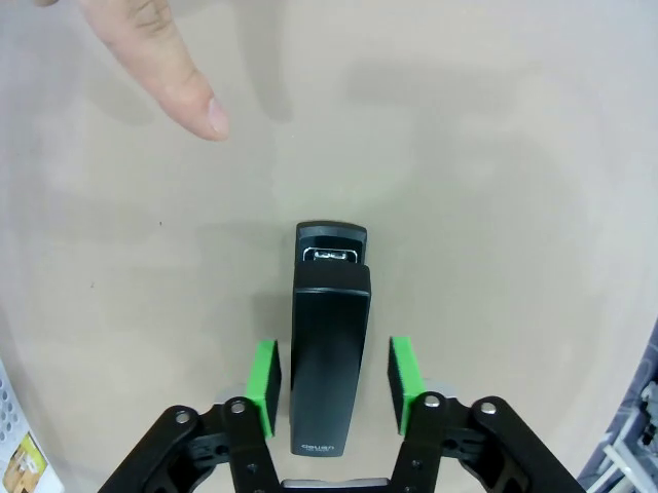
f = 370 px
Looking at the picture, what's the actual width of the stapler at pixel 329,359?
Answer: 2.7 centimetres, roughly.
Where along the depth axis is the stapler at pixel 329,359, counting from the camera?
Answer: Close to 13.7 centimetres.
